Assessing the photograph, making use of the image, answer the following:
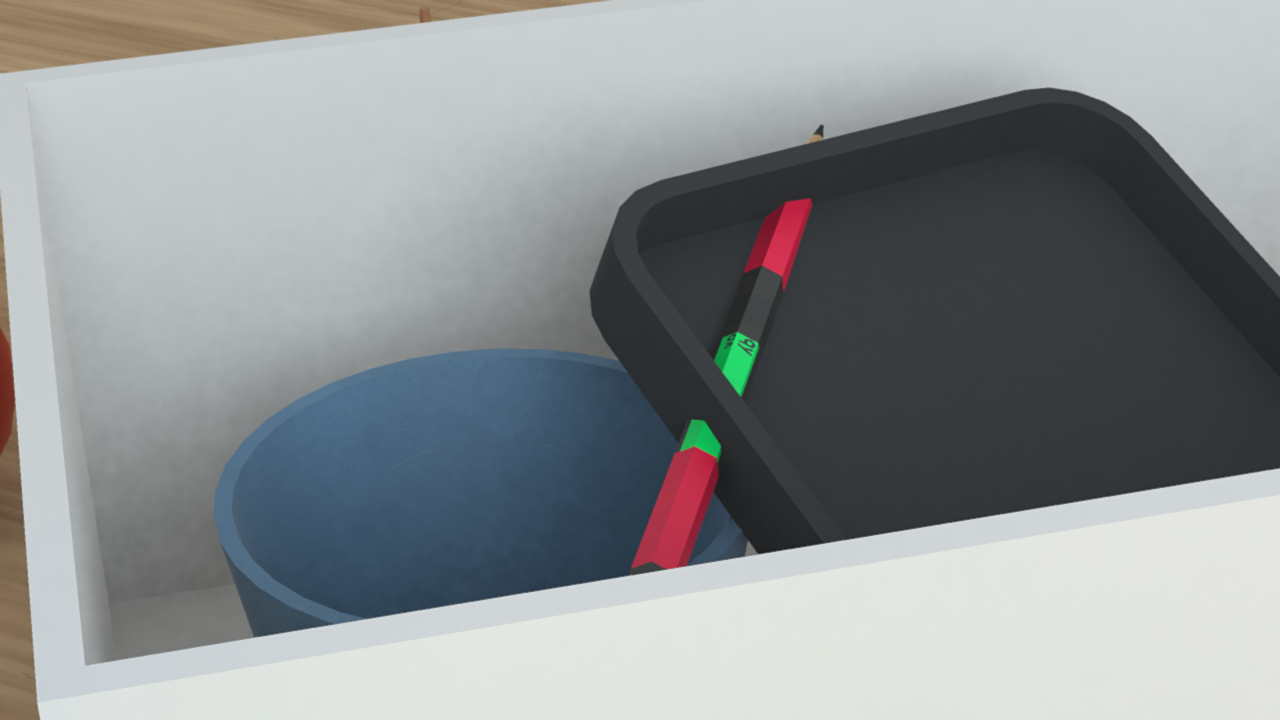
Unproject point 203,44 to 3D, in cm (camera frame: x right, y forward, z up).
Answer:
(-13.6, 80.5, 9.8)

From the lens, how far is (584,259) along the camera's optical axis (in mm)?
523

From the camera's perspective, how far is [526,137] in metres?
0.507

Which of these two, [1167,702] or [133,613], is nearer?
[1167,702]

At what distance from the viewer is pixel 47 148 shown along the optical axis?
484 millimetres

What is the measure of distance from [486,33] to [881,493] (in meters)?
0.131

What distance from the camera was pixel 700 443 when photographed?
0.410m

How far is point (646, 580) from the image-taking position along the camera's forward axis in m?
0.330

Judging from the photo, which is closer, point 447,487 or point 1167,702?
point 1167,702

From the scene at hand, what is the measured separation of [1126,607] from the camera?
346 mm

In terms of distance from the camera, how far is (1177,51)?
1.750 feet

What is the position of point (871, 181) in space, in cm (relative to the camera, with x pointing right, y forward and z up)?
(4.2, 47.1, 3.3)

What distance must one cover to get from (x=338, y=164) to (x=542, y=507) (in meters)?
0.081

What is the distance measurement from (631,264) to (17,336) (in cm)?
10.0

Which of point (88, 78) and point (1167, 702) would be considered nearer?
point (1167, 702)

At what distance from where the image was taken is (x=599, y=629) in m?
0.326

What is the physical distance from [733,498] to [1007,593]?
0.081 meters

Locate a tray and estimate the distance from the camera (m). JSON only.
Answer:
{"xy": [954, 322], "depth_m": 0.455}
